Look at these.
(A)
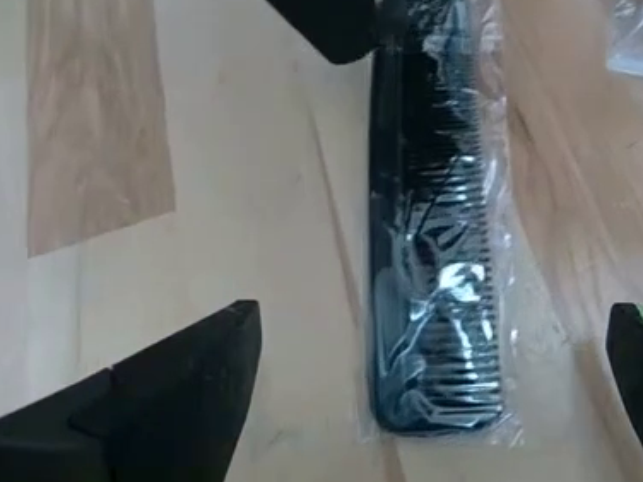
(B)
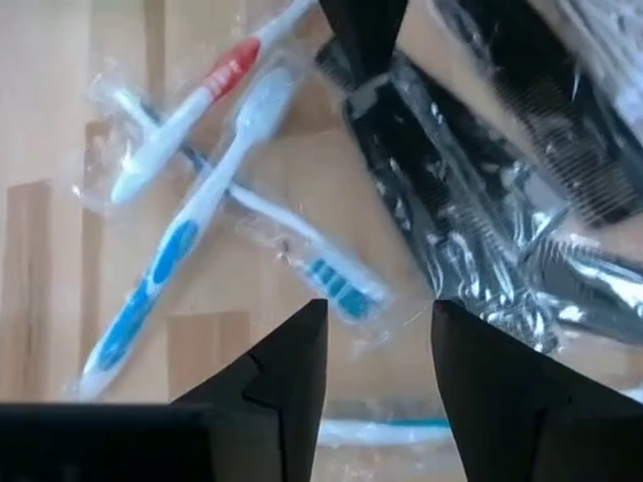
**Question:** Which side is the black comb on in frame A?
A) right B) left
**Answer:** A

